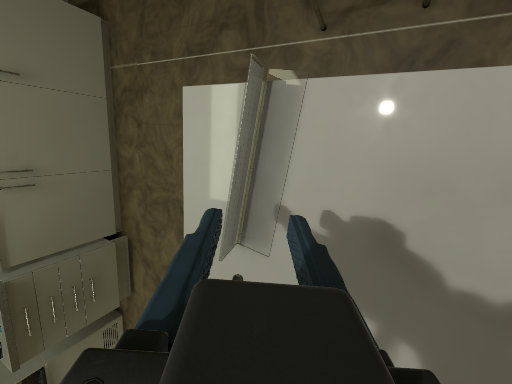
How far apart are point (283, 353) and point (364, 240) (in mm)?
226

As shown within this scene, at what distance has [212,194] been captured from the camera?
31.6 cm

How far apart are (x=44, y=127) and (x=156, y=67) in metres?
0.824

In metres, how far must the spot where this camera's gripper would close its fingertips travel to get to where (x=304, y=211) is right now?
0.106

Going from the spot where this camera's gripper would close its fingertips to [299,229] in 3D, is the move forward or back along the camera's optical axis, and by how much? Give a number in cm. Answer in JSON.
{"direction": "back", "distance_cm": 2.2}

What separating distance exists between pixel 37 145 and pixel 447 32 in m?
2.262

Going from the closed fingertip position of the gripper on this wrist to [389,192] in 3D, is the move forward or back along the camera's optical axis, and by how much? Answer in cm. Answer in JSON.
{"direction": "forward", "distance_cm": 5.1}

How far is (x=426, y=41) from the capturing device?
38.72 inches

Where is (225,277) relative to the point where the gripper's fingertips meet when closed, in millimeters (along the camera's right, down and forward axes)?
(-40, 94, 161)

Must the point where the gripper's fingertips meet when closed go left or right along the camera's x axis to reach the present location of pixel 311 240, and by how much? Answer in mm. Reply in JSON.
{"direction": "right", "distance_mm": 31}

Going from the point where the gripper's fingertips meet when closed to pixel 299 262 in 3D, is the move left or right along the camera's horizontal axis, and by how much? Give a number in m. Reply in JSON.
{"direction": "right", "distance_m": 0.022}

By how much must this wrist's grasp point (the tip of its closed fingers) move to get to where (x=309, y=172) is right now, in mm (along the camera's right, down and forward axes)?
(55, -41, 83)

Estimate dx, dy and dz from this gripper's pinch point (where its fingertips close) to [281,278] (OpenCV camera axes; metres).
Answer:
(0.031, 0.080, 0.119)

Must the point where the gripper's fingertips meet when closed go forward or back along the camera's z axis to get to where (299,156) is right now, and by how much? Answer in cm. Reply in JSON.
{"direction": "forward", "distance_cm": 8.5}

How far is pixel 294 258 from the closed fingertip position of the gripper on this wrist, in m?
0.042

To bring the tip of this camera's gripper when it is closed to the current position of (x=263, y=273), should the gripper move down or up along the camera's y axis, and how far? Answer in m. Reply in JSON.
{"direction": "down", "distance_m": 0.078}

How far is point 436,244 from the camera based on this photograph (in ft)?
0.682

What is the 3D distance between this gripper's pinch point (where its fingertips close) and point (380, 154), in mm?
133

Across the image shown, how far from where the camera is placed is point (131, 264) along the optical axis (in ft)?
7.305

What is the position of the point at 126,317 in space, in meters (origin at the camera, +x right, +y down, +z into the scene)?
(-1.282, 1.243, 2.416)
